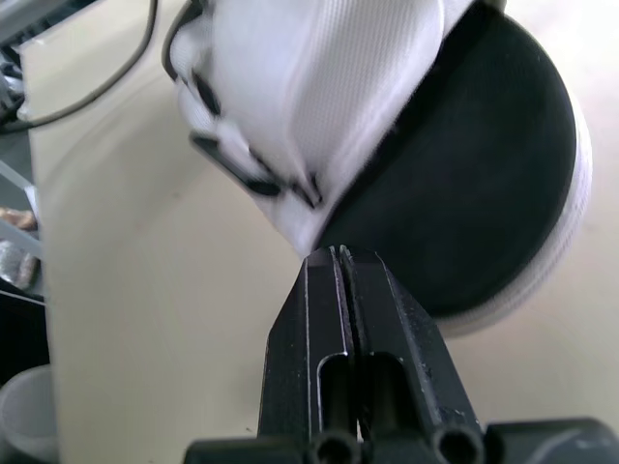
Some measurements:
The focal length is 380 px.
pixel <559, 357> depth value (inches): 4
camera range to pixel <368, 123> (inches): 3
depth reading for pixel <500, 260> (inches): 3
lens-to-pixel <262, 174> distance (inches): 4
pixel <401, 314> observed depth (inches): 3
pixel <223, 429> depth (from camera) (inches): 5
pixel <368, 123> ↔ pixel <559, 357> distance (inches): 3
